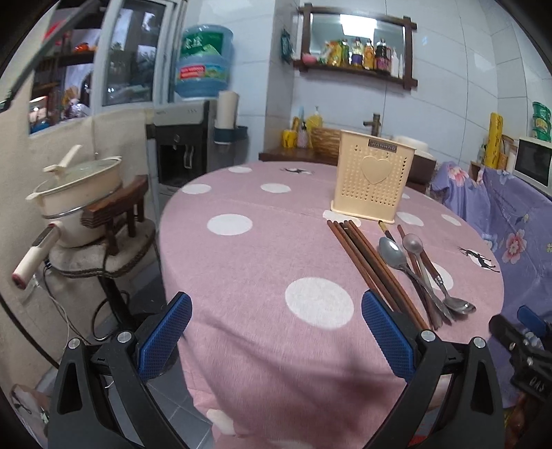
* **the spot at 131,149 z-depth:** 76.1 centimetres.
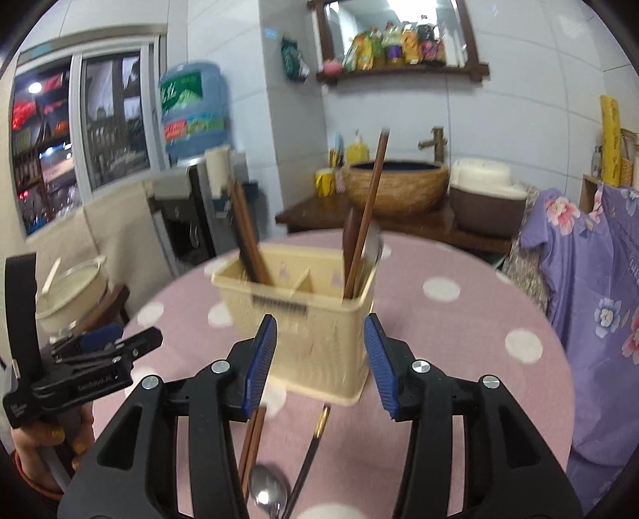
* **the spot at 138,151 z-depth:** 81.3 centimetres.
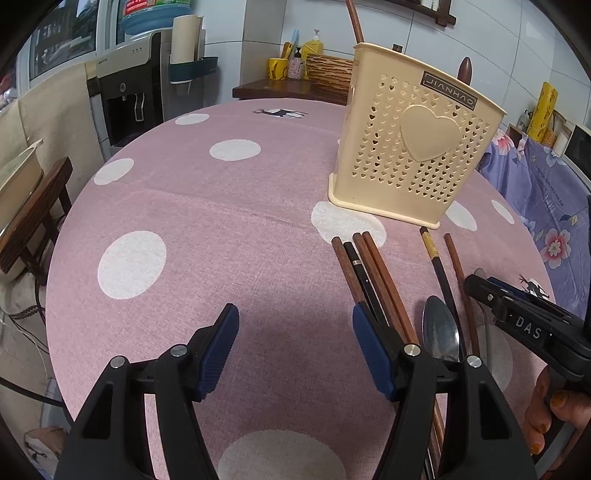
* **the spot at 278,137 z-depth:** 31.5 centimetres.
